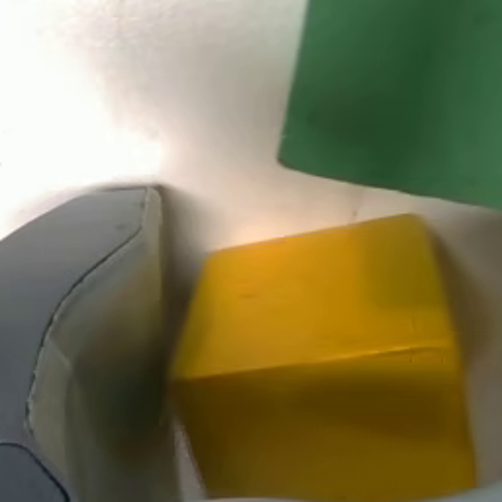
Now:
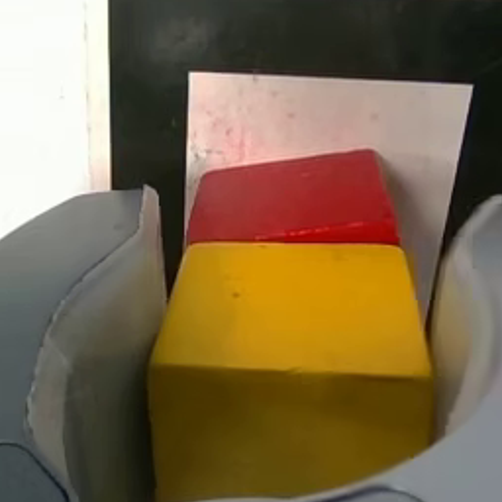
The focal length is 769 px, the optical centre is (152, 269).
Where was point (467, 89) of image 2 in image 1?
out of view
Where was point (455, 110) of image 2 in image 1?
out of view
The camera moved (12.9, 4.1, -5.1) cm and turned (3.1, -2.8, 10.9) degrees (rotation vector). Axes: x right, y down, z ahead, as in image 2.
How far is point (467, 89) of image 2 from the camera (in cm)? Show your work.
Match in image 1: out of view, so can't triangulate
Estimated depth ≈ 16.4 cm
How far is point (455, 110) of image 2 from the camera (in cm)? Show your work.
Match in image 1: out of view, so can't triangulate
Estimated depth ≈ 16.7 cm
